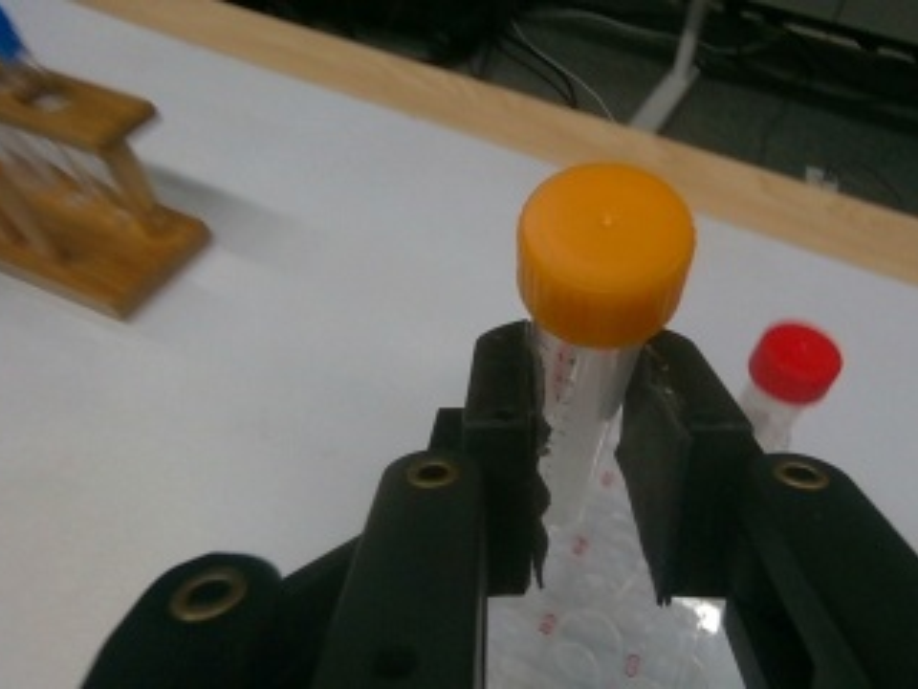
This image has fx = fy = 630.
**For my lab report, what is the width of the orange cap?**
approx. 0.6 inches

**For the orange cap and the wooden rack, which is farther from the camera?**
the wooden rack

